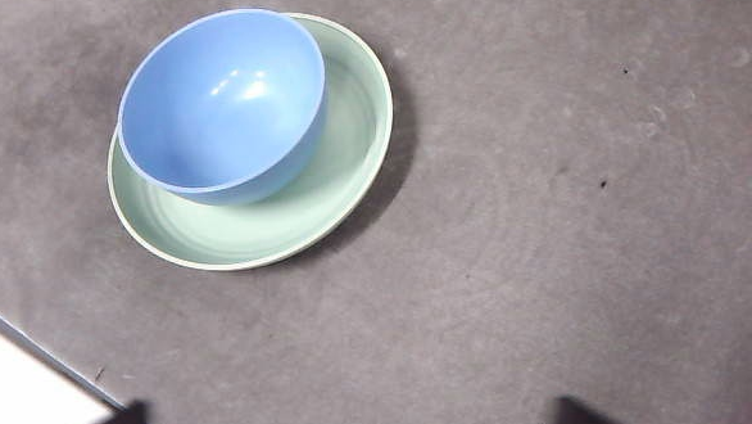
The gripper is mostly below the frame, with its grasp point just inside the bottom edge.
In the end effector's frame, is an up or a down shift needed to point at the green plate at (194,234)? Move down.
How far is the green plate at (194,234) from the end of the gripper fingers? 293 millimeters away.
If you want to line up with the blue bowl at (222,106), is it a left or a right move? I'm going with left.
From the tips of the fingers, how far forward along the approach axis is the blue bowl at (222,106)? About 321 millimeters.
